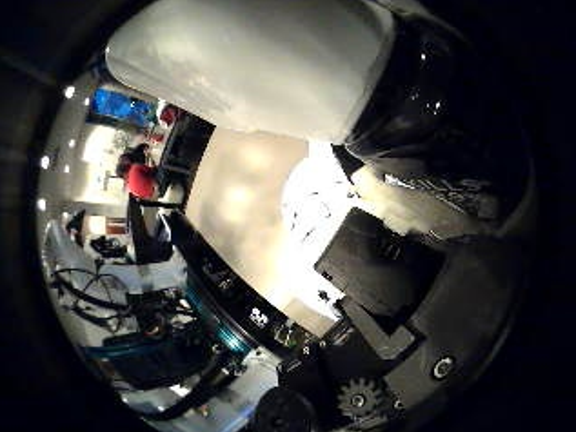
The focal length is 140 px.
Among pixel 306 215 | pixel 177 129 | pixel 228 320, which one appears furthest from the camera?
pixel 177 129

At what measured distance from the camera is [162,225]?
0.73 m

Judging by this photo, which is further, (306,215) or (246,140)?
(246,140)

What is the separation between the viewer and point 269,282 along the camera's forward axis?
318 millimetres

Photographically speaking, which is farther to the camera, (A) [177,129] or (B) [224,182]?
(A) [177,129]

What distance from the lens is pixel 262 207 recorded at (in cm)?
33.8

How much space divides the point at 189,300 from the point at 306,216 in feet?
1.80

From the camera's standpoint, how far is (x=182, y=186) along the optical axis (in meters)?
1.73

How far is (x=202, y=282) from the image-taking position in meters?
0.37

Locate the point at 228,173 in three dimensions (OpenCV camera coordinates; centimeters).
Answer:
(-19.1, -13.5, 40.6)

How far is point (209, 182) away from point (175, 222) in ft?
2.36

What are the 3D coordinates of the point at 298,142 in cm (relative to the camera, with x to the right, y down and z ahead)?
(2.6, -17.6, 30.5)

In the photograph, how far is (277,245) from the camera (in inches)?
12.37

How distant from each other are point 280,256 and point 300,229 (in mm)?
119

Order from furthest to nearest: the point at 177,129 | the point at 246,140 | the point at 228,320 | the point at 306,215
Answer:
1. the point at 177,129
2. the point at 246,140
3. the point at 228,320
4. the point at 306,215

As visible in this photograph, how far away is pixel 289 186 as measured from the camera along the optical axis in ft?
0.86

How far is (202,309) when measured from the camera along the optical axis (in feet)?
1.18

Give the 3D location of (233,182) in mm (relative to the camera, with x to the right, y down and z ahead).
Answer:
(-164, -101, 392)

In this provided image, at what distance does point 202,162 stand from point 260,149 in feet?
1.01

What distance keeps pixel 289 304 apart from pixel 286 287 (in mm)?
43

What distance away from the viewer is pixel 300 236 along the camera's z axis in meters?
0.22

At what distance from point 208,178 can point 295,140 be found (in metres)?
0.35

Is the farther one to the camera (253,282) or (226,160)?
(226,160)
